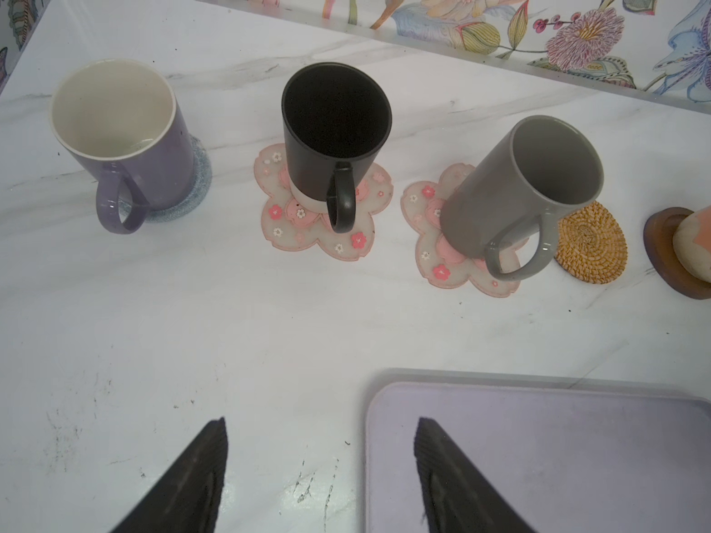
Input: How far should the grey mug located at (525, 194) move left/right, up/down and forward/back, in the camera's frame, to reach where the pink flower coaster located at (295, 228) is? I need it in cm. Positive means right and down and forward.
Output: (-18.2, 1.5, 8.3)
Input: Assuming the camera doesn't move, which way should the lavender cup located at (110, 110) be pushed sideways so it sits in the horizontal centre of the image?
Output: right
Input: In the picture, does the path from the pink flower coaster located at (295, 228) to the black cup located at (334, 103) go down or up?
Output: up
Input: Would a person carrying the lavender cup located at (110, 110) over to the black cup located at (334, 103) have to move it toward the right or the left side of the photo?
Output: right
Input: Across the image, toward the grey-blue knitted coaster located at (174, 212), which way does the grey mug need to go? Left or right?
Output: left
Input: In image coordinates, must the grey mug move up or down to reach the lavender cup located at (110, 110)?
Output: up
